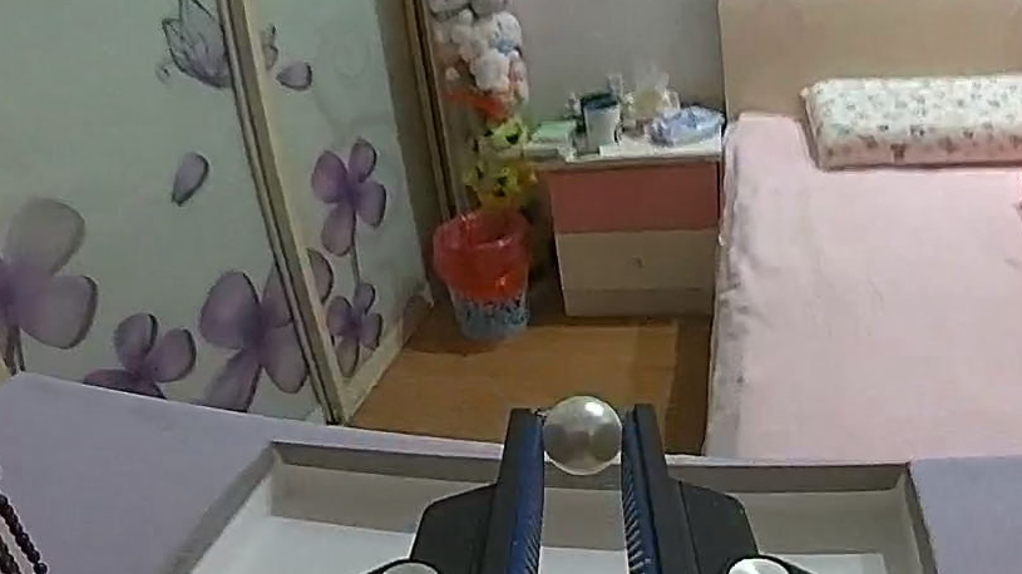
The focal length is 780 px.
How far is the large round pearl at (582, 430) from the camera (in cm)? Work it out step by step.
True size ≈ 1.3 cm
Edges: (579, 396), (587, 477)
Size in pixels = √((587 - 579)² + (477 - 396)²) = 81 px
Depth = focal length × true size / size in pixels = 780 × 1.3 / 81 = 12.5 cm
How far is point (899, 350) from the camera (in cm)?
100.6
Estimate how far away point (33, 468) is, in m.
0.420
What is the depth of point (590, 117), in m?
2.023
